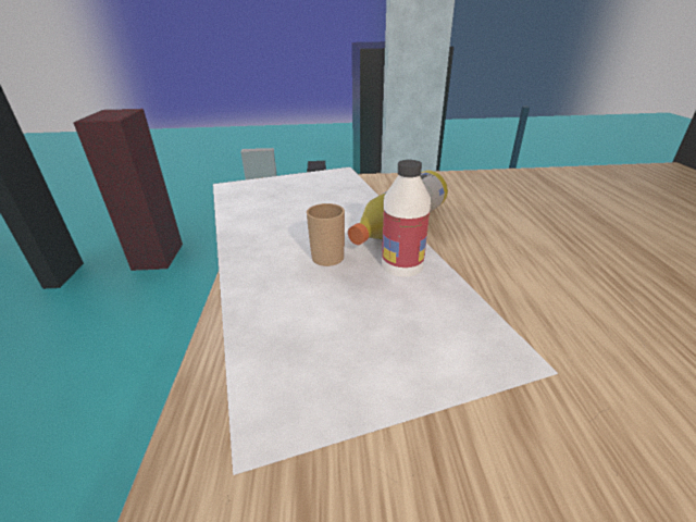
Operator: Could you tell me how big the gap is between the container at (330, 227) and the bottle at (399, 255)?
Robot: 2.2 in.
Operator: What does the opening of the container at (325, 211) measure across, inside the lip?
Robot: 1.9 in.
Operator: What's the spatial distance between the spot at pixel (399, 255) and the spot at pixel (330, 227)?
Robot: 4.0 in.
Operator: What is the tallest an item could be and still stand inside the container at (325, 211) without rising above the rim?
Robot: 2.8 in.
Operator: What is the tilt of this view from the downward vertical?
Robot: 57 degrees.
